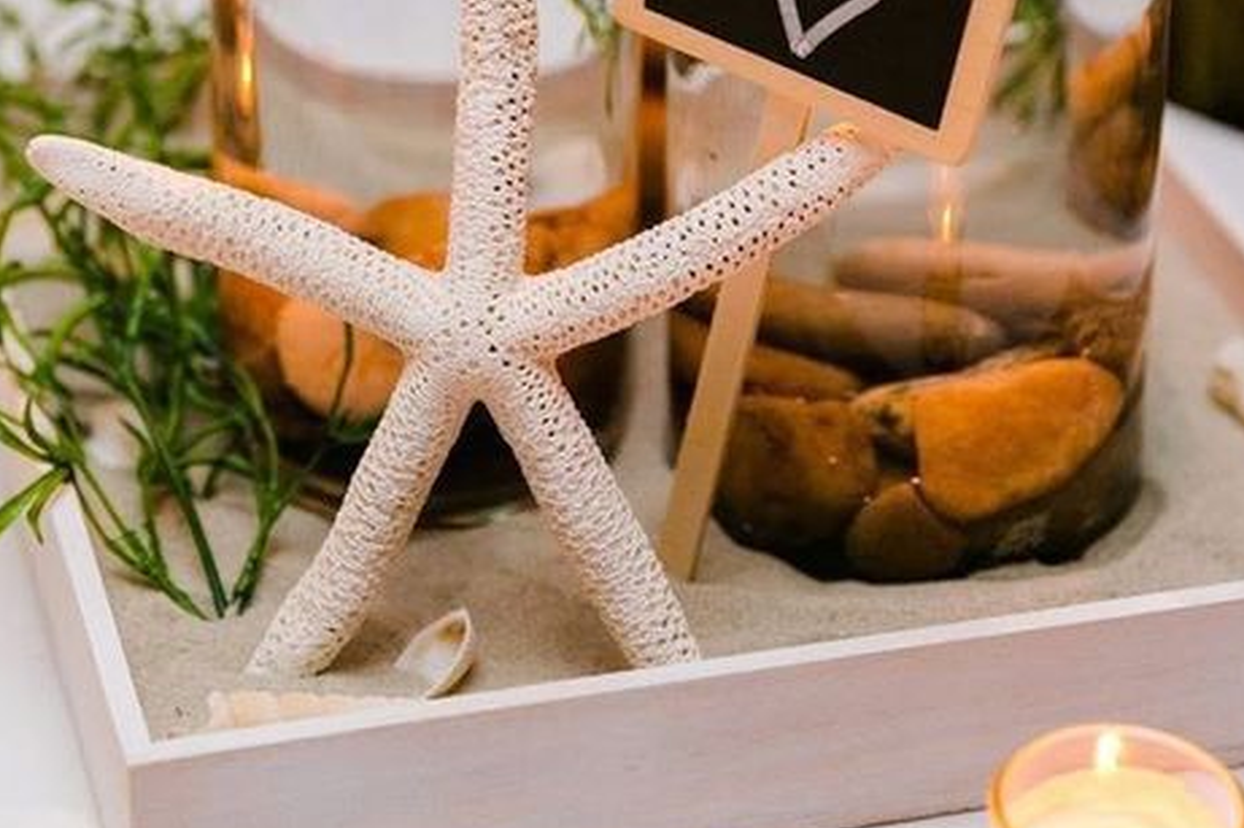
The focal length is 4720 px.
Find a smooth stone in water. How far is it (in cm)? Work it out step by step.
Pixel: (872, 327)
Opposite edges: (700, 303), (1002, 343)
Span in pixels = √((1002 - 700)² + (343 - 303)²) = 305 px
Physical span ≈ 5.2 cm
Distance from the camera = focal length · physical span / span in pixels = 4720 · 5.2 / 305 = 80.5 cm
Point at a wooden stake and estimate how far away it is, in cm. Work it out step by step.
Pixel: (721, 373)
Opposite edges: (673, 578), (792, 98)
Span in pixels = √((792 - 673)² + (578 - 98)²) = 495 px
Physical span ≈ 8.3 cm
Distance from the camera = focal length · physical span / span in pixels = 4720 · 8.3 / 495 = 79.1 cm
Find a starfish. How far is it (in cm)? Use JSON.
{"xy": [476, 306], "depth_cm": 75.1}
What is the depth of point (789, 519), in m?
0.813
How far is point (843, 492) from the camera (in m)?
0.806
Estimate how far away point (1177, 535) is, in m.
0.828
